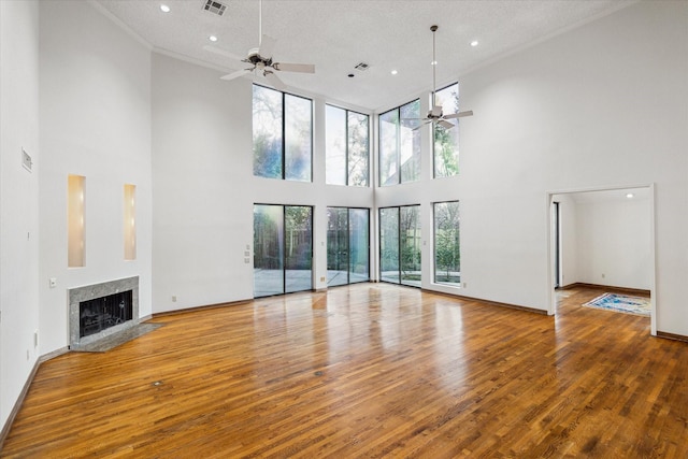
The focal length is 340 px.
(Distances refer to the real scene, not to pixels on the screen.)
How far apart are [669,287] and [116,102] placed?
9036 mm

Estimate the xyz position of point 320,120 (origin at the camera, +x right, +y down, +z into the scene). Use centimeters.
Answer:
(-62, -289, 904)

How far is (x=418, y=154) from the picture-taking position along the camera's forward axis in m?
9.23

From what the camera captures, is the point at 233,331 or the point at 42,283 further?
the point at 233,331

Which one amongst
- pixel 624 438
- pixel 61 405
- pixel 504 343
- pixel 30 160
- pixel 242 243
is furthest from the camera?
pixel 242 243

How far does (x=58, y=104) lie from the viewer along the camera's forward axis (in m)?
4.64

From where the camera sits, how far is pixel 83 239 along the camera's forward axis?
5.05m

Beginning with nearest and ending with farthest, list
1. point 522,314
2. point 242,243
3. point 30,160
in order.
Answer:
point 30,160 → point 522,314 → point 242,243

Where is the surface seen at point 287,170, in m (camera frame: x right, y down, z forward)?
(-1.43, -1.49, 8.57)

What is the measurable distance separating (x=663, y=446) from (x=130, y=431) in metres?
4.11

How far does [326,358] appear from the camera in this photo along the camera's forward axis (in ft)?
14.1

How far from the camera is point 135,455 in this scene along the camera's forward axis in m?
2.46

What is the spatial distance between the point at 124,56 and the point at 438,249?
303 inches

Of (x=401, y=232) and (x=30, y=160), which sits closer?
(x=30, y=160)

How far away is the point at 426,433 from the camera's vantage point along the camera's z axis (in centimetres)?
268

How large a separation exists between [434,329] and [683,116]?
4.69 m

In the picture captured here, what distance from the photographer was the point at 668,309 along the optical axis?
498cm

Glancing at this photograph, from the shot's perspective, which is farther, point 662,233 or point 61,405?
point 662,233

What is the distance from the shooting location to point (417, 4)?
209 inches

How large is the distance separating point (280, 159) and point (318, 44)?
2.89m

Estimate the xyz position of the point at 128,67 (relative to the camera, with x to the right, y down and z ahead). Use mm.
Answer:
(-3730, -2809, 5867)

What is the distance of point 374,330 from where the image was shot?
215 inches

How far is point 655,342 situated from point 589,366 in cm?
173
